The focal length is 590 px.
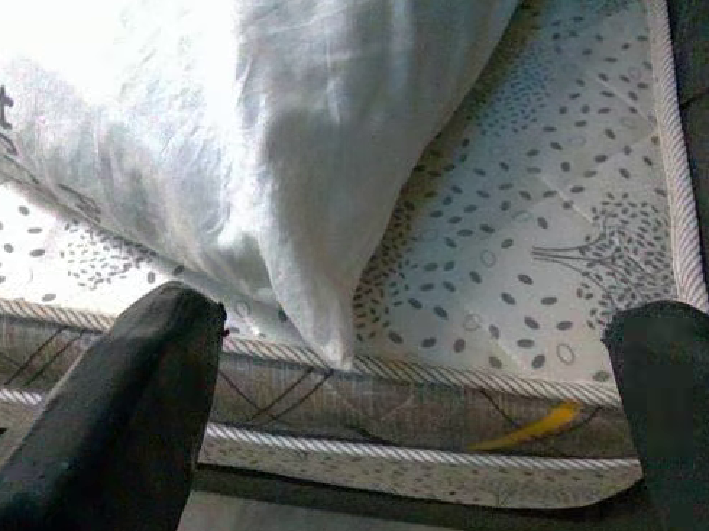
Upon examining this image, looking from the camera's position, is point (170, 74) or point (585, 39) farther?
point (585, 39)

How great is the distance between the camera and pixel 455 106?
1.091 feet

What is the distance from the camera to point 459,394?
0.302 metres

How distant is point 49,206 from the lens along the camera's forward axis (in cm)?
37.3

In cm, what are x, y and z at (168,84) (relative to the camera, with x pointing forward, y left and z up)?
(22.8, 7.0, 6.8)

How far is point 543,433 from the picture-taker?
307 mm

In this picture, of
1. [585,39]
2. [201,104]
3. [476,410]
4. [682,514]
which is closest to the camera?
[682,514]

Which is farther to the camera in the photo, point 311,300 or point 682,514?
point 311,300

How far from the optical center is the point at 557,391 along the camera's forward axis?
29.3 cm

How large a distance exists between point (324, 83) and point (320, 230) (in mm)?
58

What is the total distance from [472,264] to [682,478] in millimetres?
257

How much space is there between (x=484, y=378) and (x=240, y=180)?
6.29 inches

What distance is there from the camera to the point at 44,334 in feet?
1.093

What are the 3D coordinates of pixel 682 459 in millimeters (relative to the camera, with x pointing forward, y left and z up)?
(79, -45, -27)

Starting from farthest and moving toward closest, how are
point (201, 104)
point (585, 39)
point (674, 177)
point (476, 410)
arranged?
point (585, 39), point (674, 177), point (476, 410), point (201, 104)

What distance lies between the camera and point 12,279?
1.129 feet

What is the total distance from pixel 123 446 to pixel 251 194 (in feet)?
0.519

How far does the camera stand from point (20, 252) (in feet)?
1.160

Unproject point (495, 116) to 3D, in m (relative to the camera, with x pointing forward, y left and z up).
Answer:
(0.392, -0.093, 0.098)

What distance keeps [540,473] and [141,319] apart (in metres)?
0.317

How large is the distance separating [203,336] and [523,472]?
0.990ft

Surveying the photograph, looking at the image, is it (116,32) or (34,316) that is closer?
(116,32)

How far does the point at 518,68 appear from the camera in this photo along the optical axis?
41.4 centimetres
